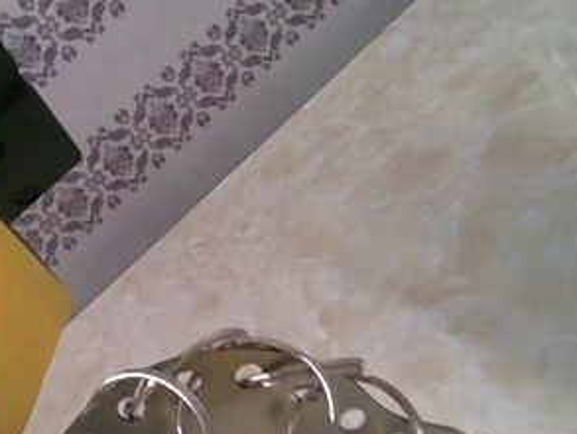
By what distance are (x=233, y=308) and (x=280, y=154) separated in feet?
0.647

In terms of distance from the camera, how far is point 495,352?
0.387 m

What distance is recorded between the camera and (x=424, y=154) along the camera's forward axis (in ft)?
1.859

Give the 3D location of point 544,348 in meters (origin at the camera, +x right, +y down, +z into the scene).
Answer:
(0.116, 0.061, 0.373)

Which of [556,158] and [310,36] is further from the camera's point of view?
[310,36]

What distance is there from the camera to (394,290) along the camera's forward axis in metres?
0.467

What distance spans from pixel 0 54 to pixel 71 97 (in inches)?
22.46

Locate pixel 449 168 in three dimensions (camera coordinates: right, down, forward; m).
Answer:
(0.103, -0.030, 0.534)

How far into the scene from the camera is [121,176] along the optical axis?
0.749 m

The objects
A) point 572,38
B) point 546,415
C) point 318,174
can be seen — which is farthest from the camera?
point 318,174

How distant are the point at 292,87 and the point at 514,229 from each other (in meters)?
0.395

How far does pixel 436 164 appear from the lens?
0.547 meters

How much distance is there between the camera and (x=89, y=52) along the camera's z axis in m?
0.715

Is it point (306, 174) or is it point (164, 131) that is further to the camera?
point (164, 131)

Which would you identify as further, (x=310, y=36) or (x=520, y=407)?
(x=310, y=36)

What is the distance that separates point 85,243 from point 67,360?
13.6cm

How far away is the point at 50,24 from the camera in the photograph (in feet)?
2.280

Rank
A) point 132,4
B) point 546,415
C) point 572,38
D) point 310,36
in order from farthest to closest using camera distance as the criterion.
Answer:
point 310,36 > point 132,4 > point 572,38 > point 546,415

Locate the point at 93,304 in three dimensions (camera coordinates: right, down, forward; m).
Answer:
(-0.182, 0.081, 0.704)

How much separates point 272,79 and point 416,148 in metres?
0.259

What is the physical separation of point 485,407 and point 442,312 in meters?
0.076

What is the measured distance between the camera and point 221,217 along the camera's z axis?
68.1 centimetres

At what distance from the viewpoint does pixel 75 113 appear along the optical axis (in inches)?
28.31
